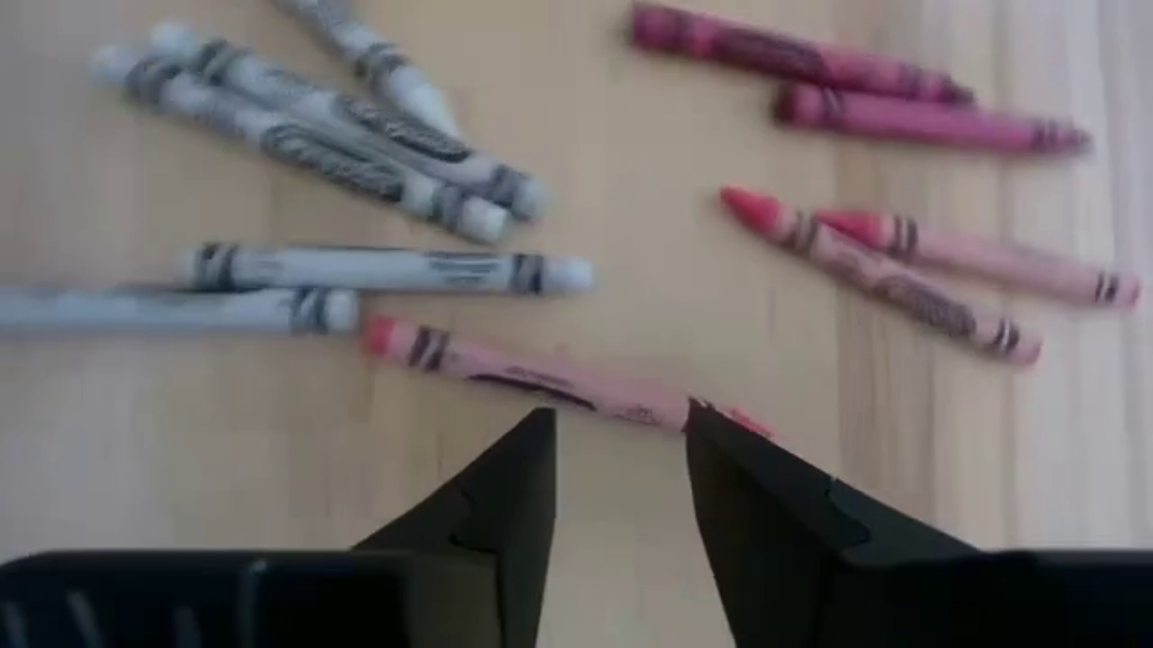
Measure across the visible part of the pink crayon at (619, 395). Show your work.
True size: about 9.4 cm
Endpoints: (365, 332), (772, 434)
Apparent size = sqrt((772 - 365)^2 + (434 - 332)^2) = 420 px
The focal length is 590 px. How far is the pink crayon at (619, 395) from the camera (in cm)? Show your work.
Distance from the camera = focal length * true size / apparent size = 590 * 9.4 / 420 = 13.2 cm
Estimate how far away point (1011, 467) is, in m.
0.148
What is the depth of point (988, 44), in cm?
15.2
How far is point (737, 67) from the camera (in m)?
0.139
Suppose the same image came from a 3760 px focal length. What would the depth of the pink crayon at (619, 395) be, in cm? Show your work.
Distance from the camera = focal length * true size / apparent size = 3760 * 9.4 / 420 = 84.2 cm
